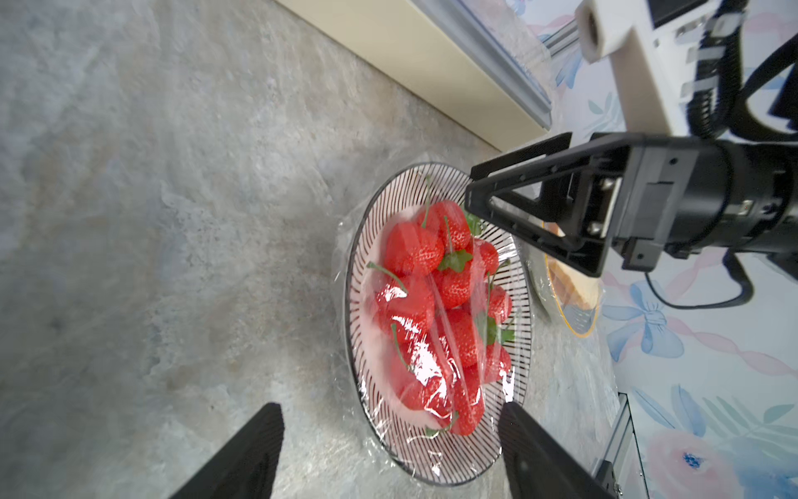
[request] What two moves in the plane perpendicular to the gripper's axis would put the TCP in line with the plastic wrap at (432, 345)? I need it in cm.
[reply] 2.4 centimetres right and 3.7 centimetres down
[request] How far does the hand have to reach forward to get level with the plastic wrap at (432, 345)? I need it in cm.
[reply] approx. 6.7 centimetres
